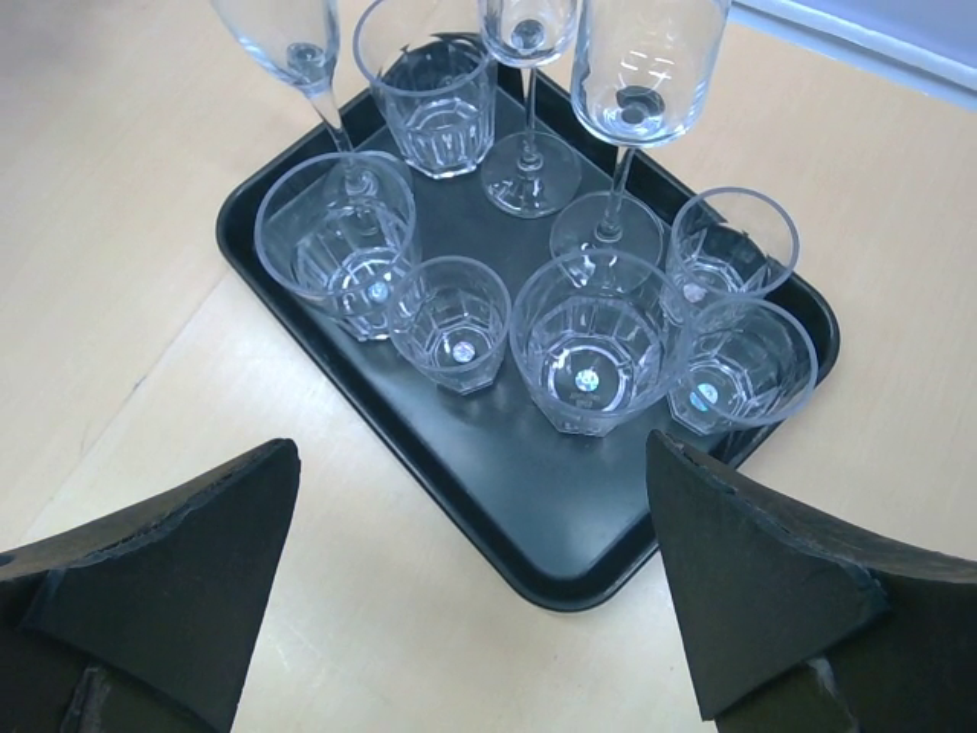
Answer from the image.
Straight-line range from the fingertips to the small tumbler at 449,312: 23.4 centimetres.
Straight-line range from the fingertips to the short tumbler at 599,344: 23.2 centimetres.
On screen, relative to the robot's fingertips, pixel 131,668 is lower.
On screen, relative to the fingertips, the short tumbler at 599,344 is higher.
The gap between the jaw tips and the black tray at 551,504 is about 20.3 centimetres.
